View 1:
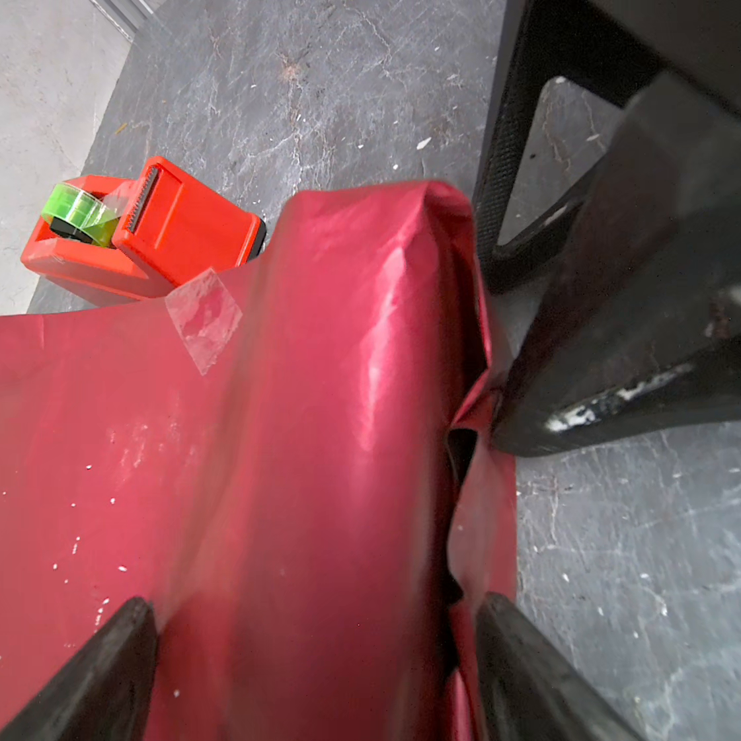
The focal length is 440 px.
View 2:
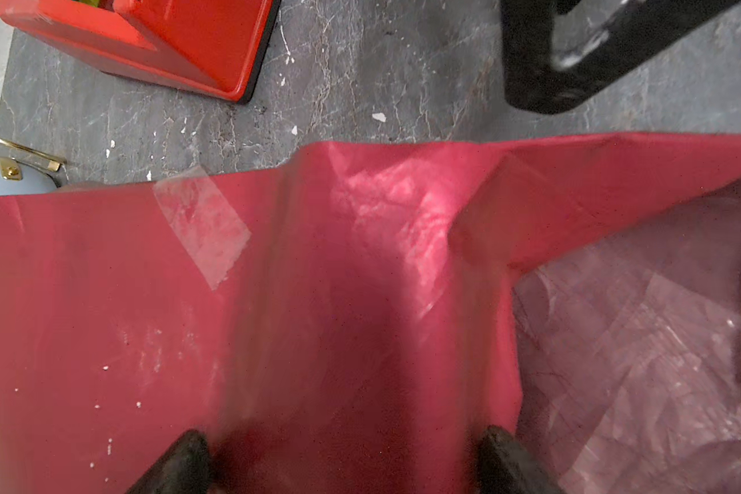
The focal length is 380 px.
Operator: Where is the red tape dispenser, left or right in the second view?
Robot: left
